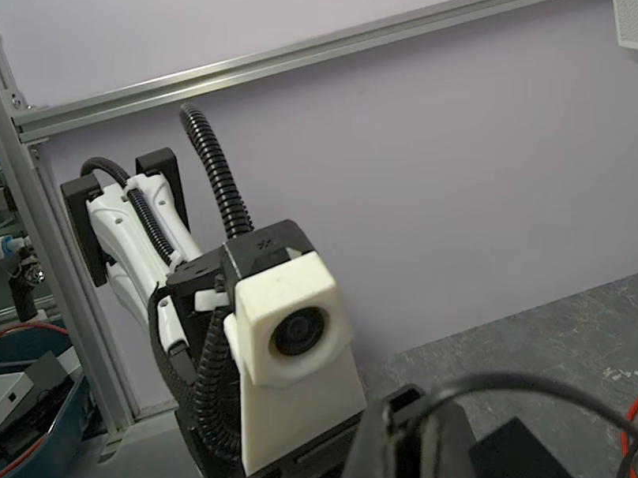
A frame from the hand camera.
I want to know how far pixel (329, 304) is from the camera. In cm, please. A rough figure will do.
19
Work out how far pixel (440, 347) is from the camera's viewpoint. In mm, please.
706
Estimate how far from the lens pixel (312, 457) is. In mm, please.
222
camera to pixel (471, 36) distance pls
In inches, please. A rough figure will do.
25
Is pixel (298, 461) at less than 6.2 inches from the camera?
nope
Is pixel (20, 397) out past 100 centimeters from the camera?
nope
